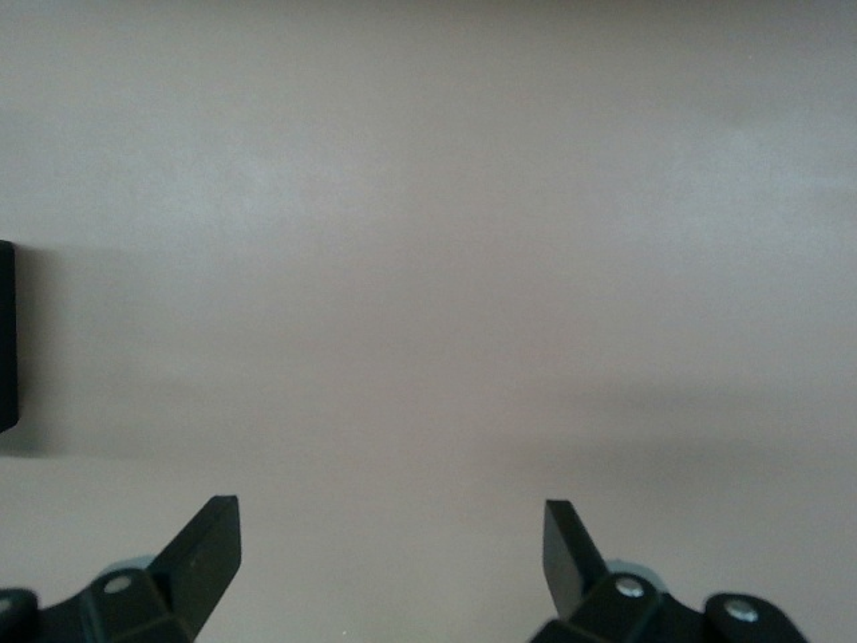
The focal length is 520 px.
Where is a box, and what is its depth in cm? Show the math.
Position in the image: (6, 335)
Edges: (10, 243), (10, 427)
Span in the image = 427 - 243 = 184 px
Physical span ≈ 21.6 cm
Depth = focal length · physical span / span in the image = 520 · 21.6 / 184 = 61.0 cm
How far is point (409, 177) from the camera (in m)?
0.574
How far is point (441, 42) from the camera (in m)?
0.558
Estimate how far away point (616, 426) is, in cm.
59.4
